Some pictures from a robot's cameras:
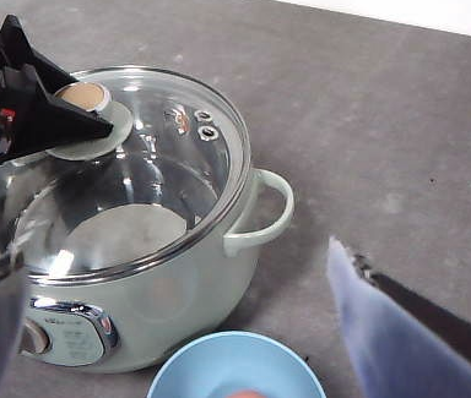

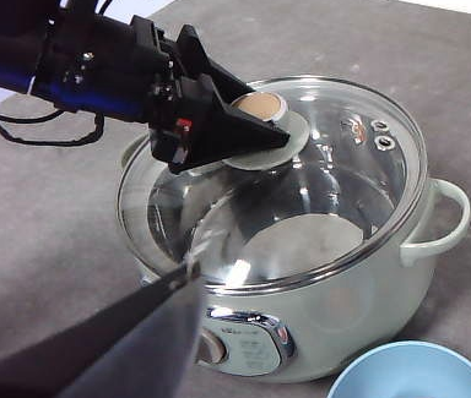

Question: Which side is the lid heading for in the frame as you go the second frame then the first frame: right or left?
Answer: Left

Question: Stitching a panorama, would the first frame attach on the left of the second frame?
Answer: No

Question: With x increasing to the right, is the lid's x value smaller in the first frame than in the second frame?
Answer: Yes

